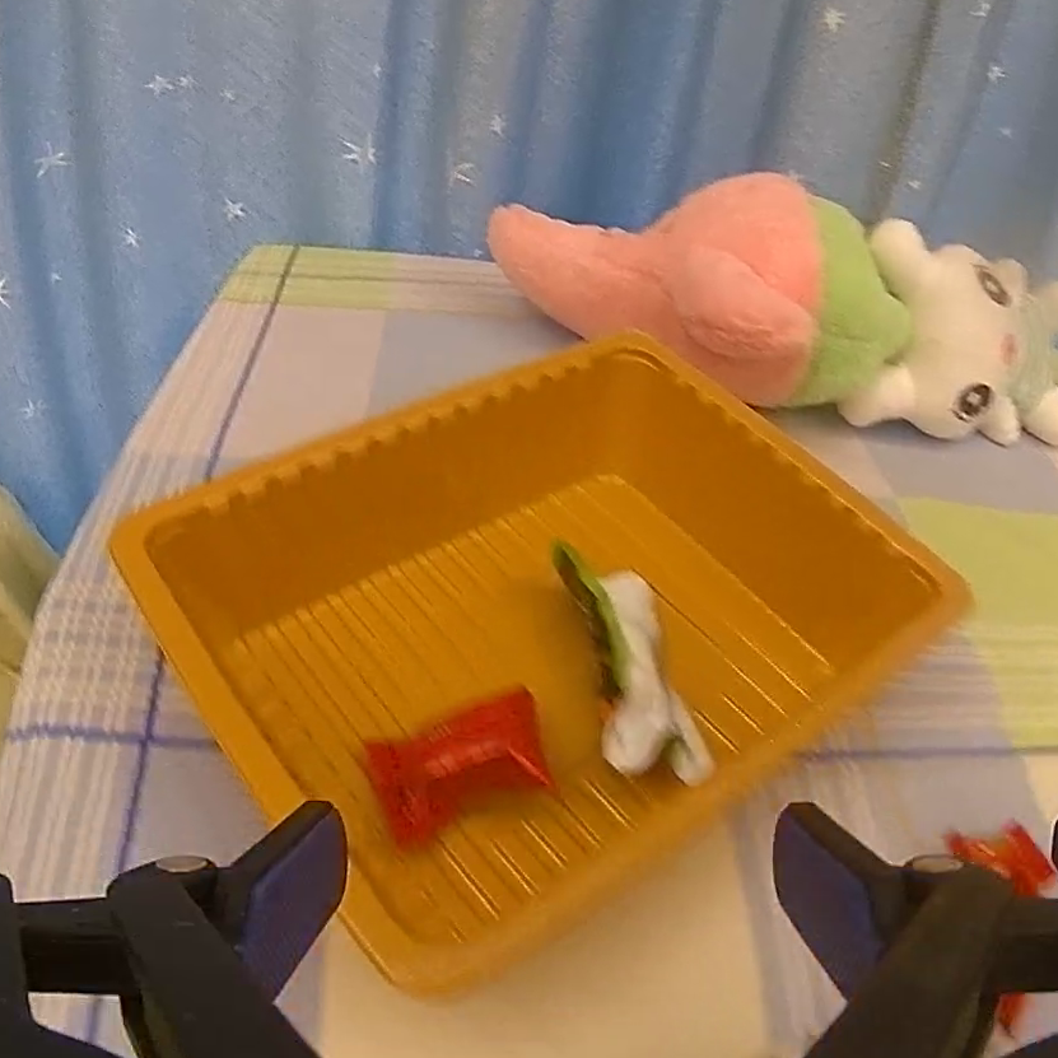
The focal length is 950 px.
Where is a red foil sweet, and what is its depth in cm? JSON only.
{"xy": [476, 750], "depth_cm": 31.9}
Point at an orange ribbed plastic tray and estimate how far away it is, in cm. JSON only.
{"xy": [335, 595], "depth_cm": 40.0}
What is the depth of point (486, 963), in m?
0.237
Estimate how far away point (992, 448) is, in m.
0.577
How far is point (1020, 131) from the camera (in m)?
0.686
